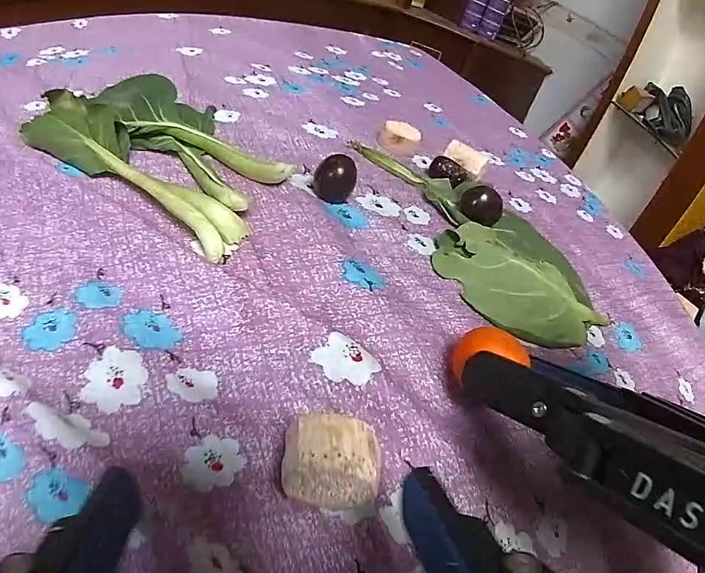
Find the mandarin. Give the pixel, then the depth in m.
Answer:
[491, 343], 0.174 m

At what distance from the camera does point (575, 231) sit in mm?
343

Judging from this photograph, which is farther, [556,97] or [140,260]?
[556,97]

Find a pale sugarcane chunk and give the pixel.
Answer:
(330, 462)

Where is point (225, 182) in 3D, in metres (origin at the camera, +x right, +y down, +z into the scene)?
(-0.064, -0.056, 0.225)

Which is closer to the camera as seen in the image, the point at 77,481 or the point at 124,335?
the point at 77,481

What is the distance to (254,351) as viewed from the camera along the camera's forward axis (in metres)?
0.164

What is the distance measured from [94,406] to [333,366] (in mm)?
88

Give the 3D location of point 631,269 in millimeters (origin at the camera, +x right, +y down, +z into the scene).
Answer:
(243, -24, 336)

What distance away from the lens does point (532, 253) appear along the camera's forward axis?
289mm

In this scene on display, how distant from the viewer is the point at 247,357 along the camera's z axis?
16.1 cm

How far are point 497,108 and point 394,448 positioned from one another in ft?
1.572

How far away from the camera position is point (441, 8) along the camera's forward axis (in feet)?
4.434

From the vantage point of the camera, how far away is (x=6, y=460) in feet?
0.336

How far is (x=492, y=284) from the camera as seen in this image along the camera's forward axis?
0.792 ft

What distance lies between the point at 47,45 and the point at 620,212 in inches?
58.60

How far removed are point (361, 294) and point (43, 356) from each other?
0.135 m

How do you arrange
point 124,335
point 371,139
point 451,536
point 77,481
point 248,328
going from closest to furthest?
point 451,536
point 77,481
point 124,335
point 248,328
point 371,139

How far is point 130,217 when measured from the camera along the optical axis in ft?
0.620
